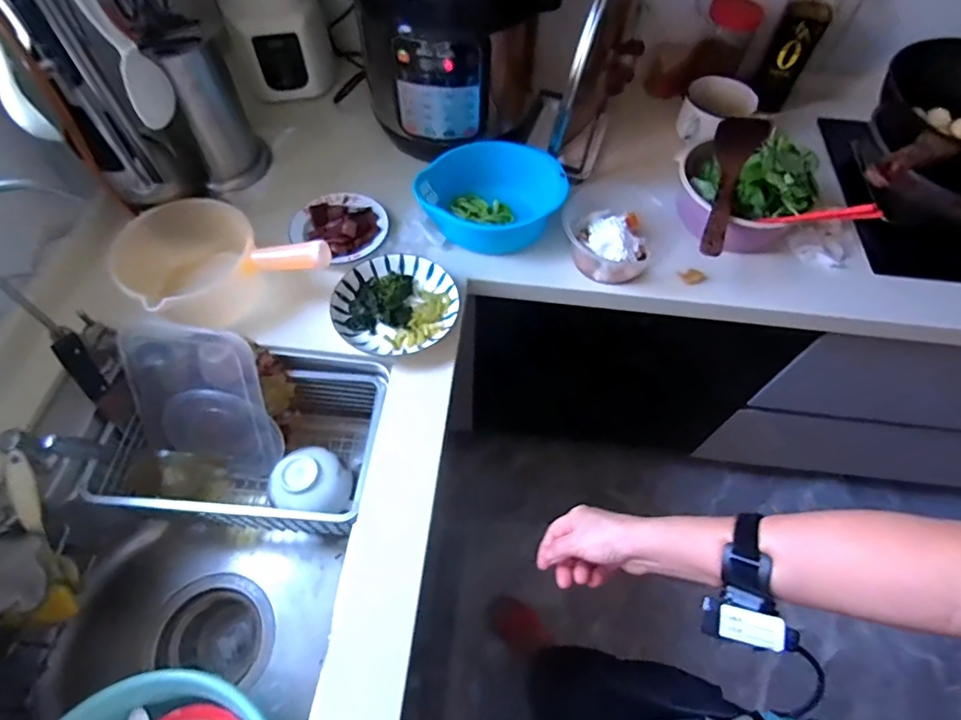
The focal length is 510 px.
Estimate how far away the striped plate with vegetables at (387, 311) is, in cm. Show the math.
Endpoints: (329, 305), (460, 305)
Real size ≈ 19.1 cm
Size in the image = 460 − 329 = 131 px
Distance from the camera = focal length × real size / size in the image = 510 × 19.1 / 131 = 74.4 cm
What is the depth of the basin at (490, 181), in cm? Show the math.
Endpoints: (412, 189), (570, 189)
Real size ≈ 25.6 cm
Size in the image = 570 − 412 = 158 px
Distance from the camera = focal length × real size / size in the image = 510 × 25.6 / 158 = 82.6 cm
